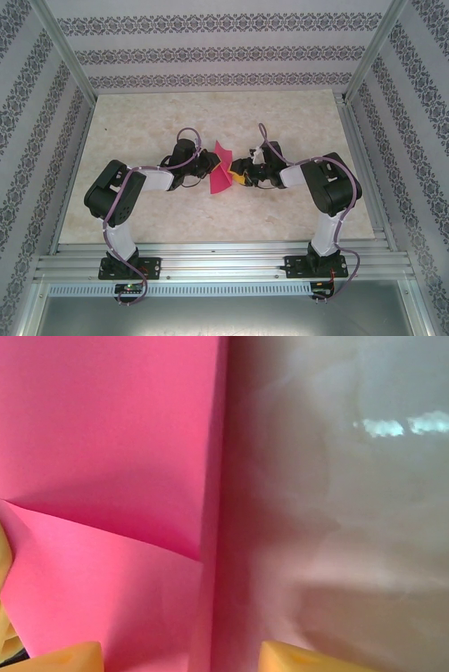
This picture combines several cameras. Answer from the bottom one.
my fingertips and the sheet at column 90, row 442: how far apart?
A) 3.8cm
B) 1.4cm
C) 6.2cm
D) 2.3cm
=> C)
